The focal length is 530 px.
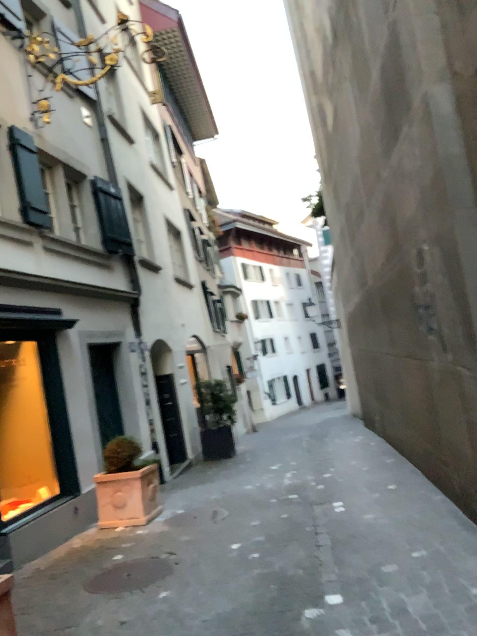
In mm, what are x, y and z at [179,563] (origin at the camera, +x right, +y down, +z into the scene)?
(-451, 1951, 4113)

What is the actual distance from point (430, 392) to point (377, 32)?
2971mm

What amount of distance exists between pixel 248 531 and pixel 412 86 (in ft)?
12.2

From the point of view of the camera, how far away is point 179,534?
495 cm

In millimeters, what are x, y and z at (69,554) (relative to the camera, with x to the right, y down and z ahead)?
(-1536, 2223, 4879)

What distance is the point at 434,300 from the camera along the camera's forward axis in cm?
379

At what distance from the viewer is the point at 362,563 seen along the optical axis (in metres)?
3.50

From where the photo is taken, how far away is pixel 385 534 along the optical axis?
13.1 ft

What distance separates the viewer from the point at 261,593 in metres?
3.30

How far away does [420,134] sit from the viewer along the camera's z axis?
133 inches

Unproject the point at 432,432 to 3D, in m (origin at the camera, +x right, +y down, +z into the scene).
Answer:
(1.68, 1.04, 4.58)

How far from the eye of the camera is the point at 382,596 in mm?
2979

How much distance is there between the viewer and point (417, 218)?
3.81 metres

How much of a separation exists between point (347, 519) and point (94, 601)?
2.12 metres

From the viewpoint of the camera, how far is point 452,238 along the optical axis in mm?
3117
